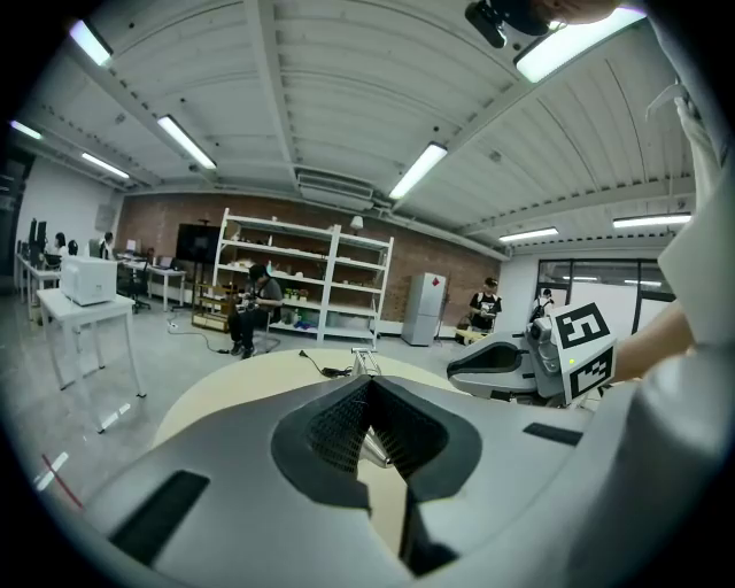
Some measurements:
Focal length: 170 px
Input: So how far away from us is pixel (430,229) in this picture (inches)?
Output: 135.7 inches
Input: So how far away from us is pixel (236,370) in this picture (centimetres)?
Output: 49.4 centimetres
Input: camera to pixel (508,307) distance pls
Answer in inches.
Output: 170.1 inches
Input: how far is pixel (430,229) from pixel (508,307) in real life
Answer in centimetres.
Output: 341.4 centimetres
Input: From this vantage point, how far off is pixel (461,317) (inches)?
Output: 167.5 inches
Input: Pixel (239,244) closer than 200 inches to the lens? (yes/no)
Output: Yes
